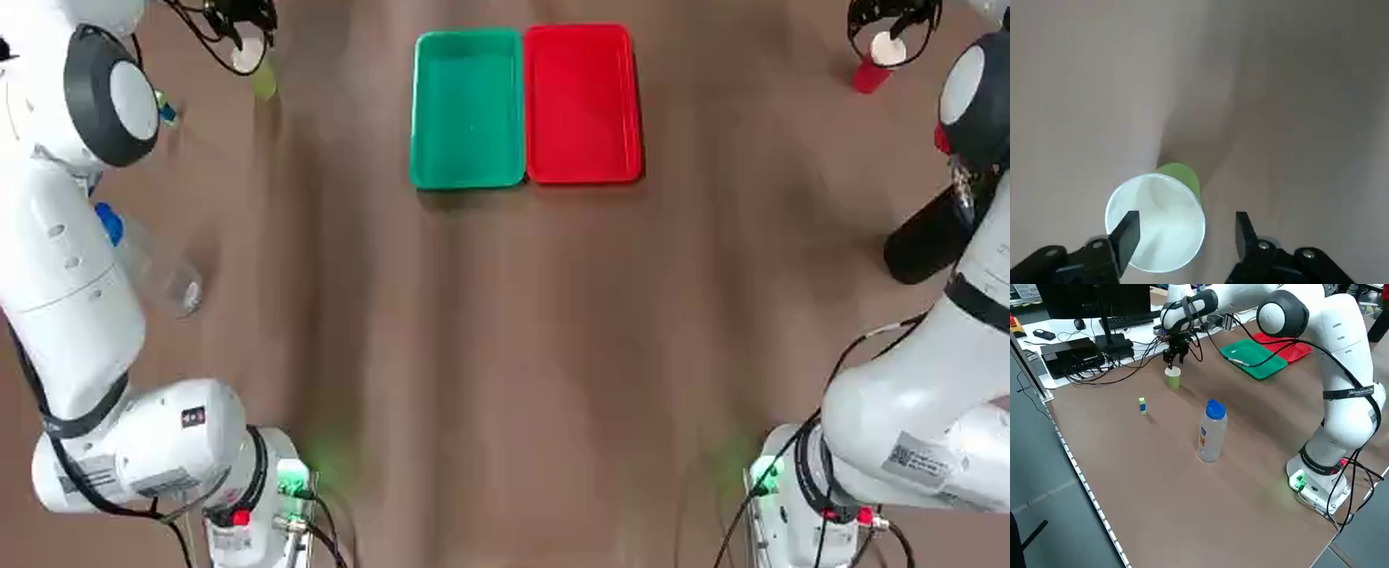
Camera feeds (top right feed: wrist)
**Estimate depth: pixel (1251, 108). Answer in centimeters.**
23.7 cm, roughly.

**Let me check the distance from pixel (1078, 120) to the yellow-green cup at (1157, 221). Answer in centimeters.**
Estimated: 14.0 cm.

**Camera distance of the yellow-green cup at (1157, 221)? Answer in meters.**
Roughly 0.223 m.

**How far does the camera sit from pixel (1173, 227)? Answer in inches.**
Around 8.5 in.

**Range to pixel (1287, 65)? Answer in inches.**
The camera is 9.1 in from pixel (1287, 65).

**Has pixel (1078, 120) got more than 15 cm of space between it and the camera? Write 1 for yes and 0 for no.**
1

